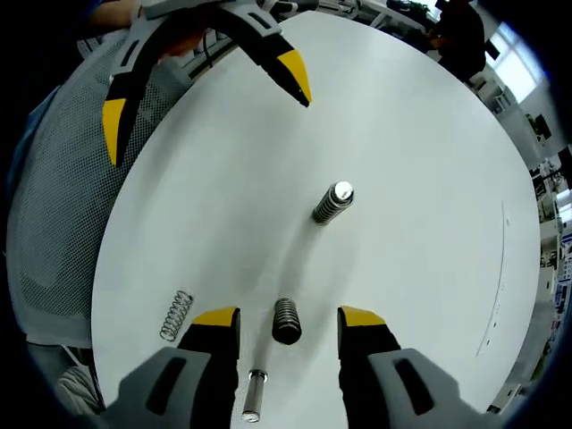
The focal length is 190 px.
From the viewpoint of this photo, the spot at pixel (249, 124) is 0.18 meters away.
The vector from the spot at pixel (212, 260) to the loose spring at pixel (175, 315) has a length of 0.07 meters.
Ranking the spot at pixel (408, 266) and the loose spring at pixel (175, 315) by depth, the farther comes out as the spot at pixel (408, 266).
The spot at pixel (438, 294) and the spot at pixel (365, 124) are 0.21 meters apart.
From the viewpoint of this photo, the spot at pixel (438, 294) is 0.15 meters away.
Measured in 3D, the distance from the spot at pixel (213, 151) to the spot at pixel (408, 266) is 0.22 meters.
